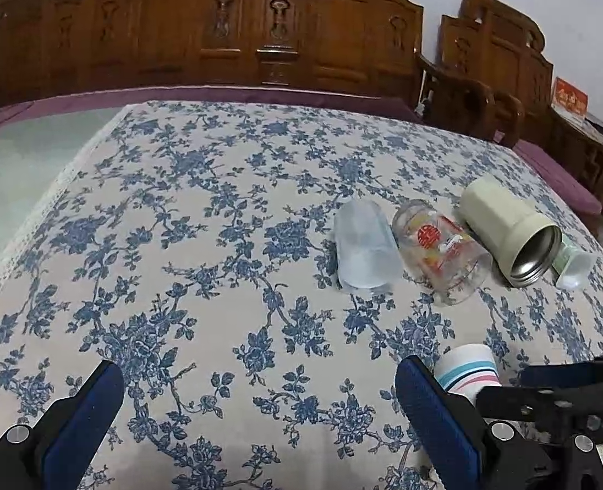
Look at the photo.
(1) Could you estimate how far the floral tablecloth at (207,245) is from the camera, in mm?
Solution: 327 mm
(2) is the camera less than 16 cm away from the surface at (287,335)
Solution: No
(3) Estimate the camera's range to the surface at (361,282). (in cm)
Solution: 30.9 cm
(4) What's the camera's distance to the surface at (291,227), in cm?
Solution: 36.7 cm
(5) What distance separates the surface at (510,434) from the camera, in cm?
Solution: 6.5 cm
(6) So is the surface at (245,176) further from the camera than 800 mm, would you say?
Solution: No
